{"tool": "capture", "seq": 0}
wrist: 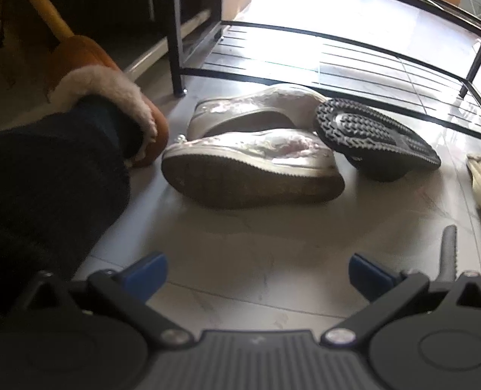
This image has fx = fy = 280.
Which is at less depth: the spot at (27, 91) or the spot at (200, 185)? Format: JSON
{"result": "spot at (200, 185)"}
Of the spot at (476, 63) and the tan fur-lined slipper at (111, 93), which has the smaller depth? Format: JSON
{"result": "tan fur-lined slipper at (111, 93)"}
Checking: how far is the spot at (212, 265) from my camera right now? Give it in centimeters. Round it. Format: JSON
{"result_cm": 33}
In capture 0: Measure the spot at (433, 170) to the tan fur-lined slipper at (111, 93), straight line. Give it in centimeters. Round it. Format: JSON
{"result_cm": 55}
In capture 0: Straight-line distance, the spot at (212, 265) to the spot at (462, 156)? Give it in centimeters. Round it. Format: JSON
{"result_cm": 55}
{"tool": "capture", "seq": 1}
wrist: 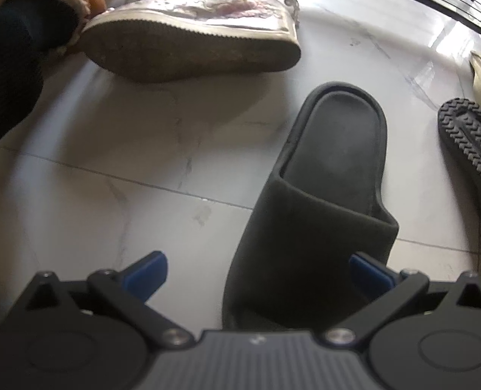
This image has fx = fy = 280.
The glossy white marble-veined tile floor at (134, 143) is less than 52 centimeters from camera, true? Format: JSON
{"result": true}
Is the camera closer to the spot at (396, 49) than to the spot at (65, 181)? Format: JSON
{"result": false}
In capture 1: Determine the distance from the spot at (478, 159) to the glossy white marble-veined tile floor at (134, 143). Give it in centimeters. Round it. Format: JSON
{"result_cm": 38}
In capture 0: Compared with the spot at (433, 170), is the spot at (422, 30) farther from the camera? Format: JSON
{"result": true}
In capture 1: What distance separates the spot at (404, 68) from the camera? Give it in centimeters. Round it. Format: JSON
{"result_cm": 31}
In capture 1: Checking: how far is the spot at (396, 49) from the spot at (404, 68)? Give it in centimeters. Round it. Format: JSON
{"result_cm": 4}
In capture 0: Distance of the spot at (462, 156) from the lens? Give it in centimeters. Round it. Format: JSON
{"result_cm": 47}
